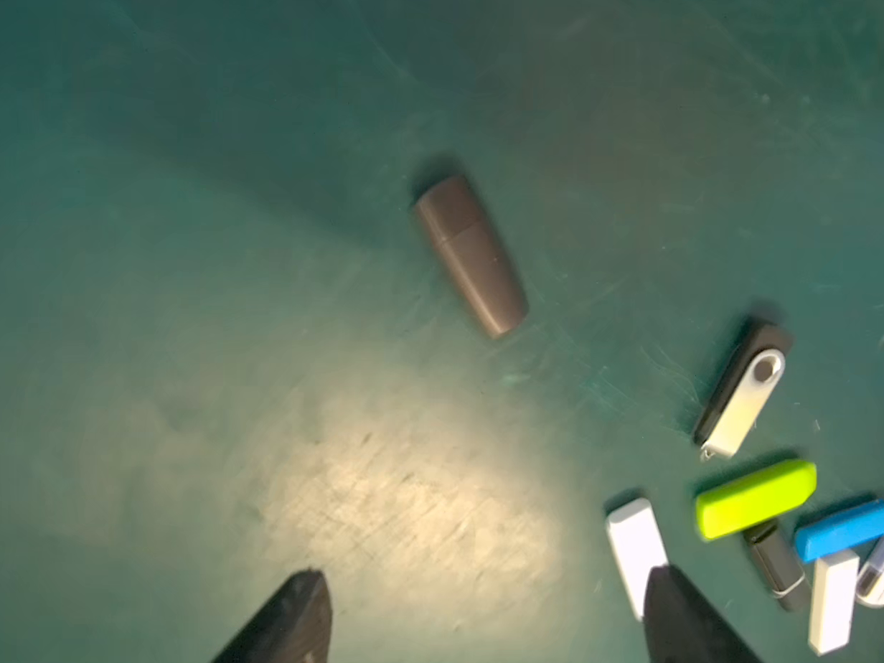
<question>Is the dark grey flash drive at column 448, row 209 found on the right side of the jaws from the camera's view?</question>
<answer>No.</answer>
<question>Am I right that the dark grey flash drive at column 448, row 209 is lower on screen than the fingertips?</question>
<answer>No.</answer>
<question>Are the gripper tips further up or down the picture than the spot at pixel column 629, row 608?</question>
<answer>Up.</answer>
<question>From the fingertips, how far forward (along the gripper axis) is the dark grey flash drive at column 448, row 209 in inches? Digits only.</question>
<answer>3.3</answer>
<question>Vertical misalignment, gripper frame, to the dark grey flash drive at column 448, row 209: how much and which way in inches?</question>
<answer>up 1.5</answer>
